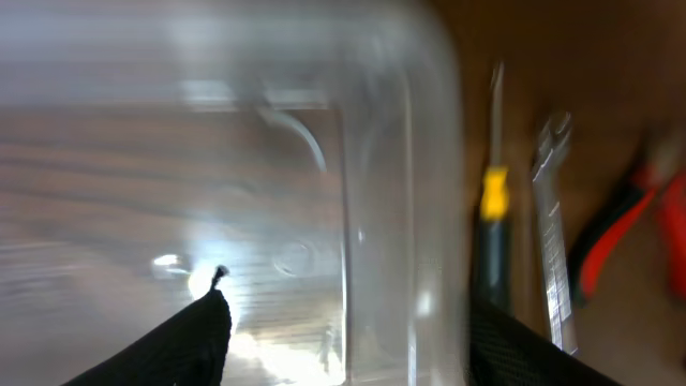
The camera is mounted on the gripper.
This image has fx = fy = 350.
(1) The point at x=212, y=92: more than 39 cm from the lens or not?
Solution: no
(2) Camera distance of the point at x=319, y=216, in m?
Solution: approx. 0.183 m
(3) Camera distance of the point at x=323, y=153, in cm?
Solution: approx. 17.7 cm
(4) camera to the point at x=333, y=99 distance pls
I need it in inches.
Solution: approx. 6.8 in
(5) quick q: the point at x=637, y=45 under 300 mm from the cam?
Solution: yes
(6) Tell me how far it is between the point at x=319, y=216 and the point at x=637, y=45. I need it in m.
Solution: approx. 0.195 m
